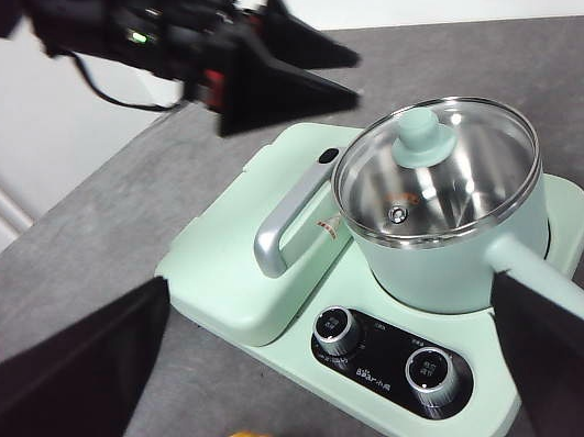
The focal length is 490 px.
Query: Please, the length of the lid (meters)? Number only.
Result: 0.155
